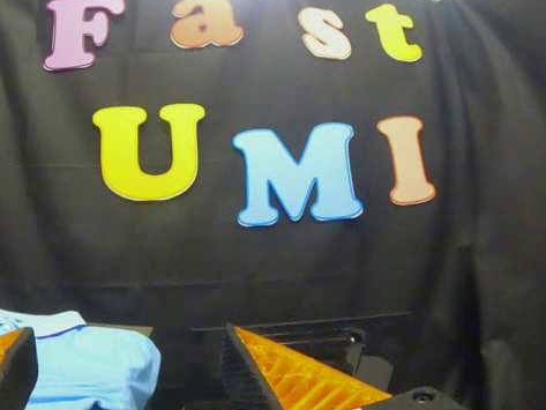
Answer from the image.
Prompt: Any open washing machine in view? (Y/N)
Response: N.

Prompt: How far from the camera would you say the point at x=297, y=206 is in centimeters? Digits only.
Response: 105.2

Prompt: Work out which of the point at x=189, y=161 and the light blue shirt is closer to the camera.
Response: light blue shirt

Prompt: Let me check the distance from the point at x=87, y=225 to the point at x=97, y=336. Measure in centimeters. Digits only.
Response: 64.6

